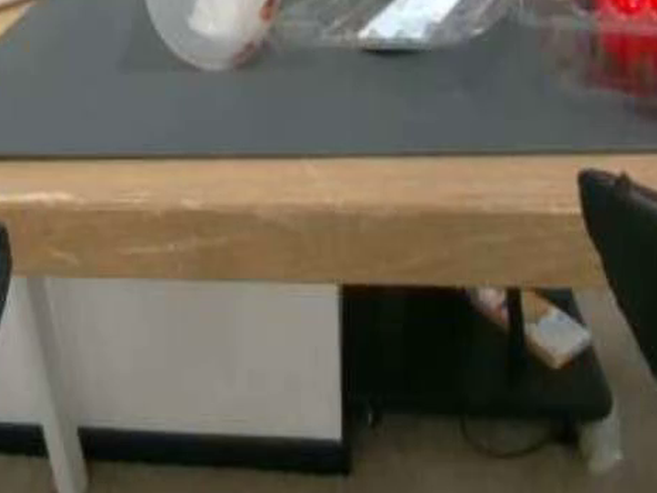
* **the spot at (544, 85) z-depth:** 10.6 in
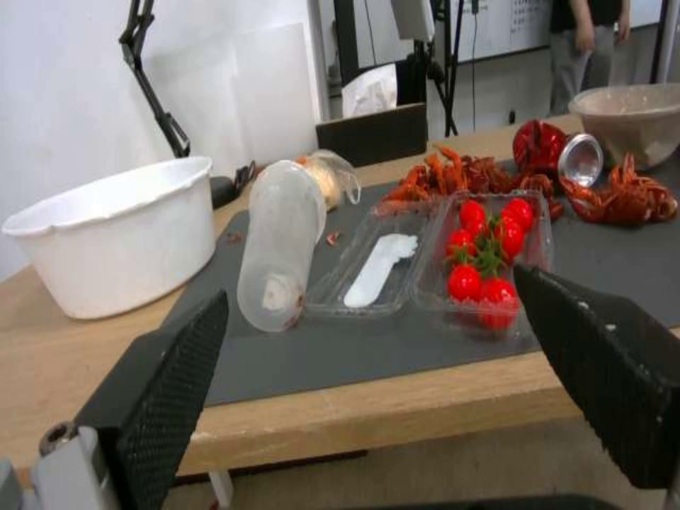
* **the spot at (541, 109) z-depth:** 105.2 in
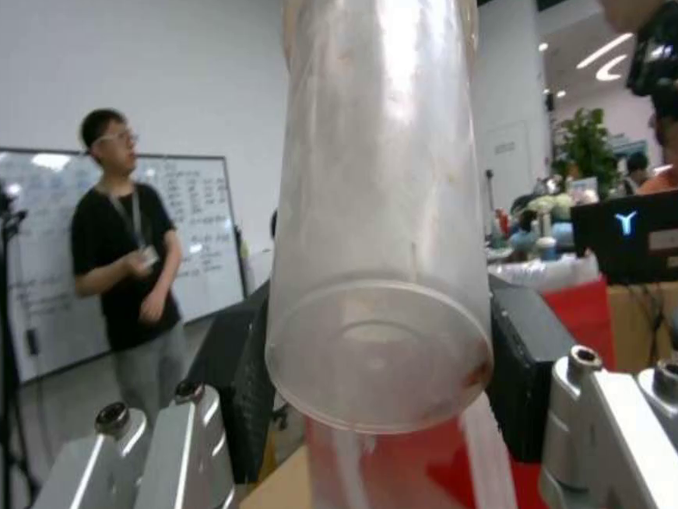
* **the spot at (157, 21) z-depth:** 106.4 in
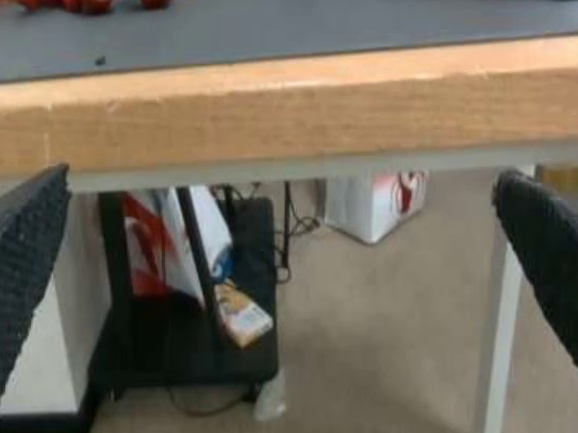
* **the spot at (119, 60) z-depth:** 8.8 in
